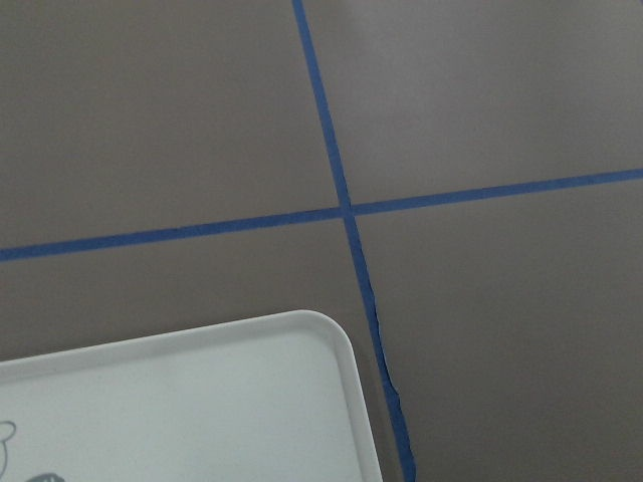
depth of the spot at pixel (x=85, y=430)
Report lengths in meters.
0.294 meters.
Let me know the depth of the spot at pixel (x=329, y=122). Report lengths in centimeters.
40.6 centimeters.
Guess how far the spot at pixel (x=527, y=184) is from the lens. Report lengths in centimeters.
40.6 centimeters.
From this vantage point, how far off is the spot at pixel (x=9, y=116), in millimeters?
372 millimeters.
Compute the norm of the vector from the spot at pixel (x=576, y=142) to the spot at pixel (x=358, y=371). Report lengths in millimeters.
296 millimeters.
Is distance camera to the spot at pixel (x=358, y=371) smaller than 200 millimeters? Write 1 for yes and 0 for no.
0
